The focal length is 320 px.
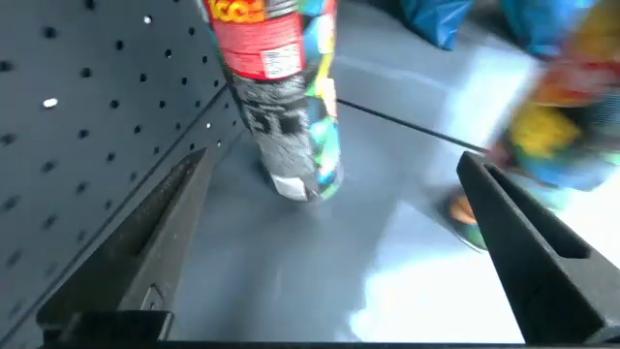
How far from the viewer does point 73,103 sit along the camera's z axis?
0.540 ft

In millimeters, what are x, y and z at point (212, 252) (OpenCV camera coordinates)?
(-81, 62, 258)

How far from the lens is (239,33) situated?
0.455 ft

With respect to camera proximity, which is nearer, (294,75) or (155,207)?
(155,207)

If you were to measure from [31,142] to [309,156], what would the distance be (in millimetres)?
153

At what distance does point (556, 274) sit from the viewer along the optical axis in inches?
3.00

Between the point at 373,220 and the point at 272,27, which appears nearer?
the point at 272,27

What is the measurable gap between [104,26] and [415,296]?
257 millimetres

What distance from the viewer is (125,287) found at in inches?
2.68

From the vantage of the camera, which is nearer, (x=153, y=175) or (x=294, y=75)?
(x=294, y=75)

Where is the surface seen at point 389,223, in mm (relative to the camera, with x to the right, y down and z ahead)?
(64, 38, 259)

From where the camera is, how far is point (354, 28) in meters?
0.367

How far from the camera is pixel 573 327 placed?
0.071 m

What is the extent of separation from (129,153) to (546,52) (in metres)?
0.409

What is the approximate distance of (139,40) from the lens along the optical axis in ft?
0.607

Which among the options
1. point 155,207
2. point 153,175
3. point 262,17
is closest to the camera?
point 155,207

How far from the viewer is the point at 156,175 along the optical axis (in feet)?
0.790

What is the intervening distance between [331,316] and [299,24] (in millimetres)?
191

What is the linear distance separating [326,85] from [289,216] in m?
0.126

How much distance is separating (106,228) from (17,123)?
94 millimetres

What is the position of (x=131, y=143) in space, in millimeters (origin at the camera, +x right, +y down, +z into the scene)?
(-121, -22, 209)

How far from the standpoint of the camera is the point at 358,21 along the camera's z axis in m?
0.373

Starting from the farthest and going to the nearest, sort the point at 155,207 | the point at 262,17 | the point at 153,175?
the point at 153,175 → the point at 262,17 → the point at 155,207
